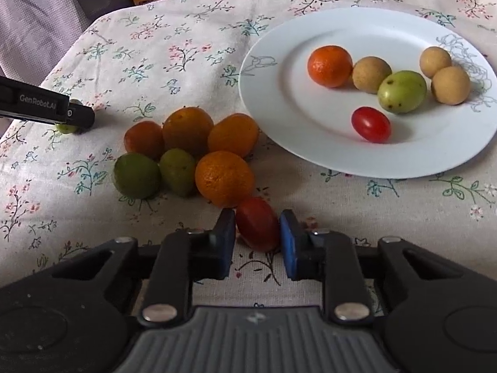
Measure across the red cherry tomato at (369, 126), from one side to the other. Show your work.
Physical size: about 1.9 cm
Edges: (364, 138), (378, 110)
Size in the image = sqrt((378 - 364)^2 + (138 - 110)^2) = 31 px
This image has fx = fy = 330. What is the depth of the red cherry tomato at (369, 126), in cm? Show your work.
Distance = focal length * physical size / size in the image = 330 * 1.9 / 31 = 20.2 cm
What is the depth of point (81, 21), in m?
0.53
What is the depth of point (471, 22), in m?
0.27
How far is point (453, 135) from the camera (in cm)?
18.1
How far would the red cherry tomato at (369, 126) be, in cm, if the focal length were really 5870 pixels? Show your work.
Distance = focal length * physical size / size in the image = 5870 * 1.9 / 31 = 359.8 cm
